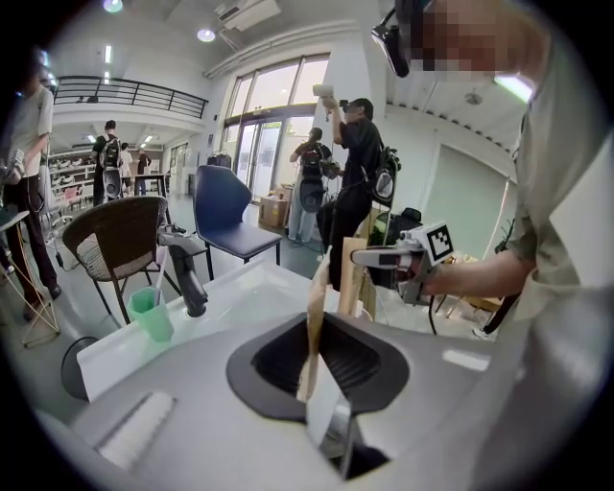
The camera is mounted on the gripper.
i need the depth for the surface at (x=242, y=149)
Roughly 3.59 meters.

how far apart the surface at (x=427, y=318) and the surface at (x=439, y=267)
Roughly 1.95 meters.

Kindly provide the distance between the surface at (x=242, y=149) and the surface at (x=275, y=142).
Roughly 1.25 meters.

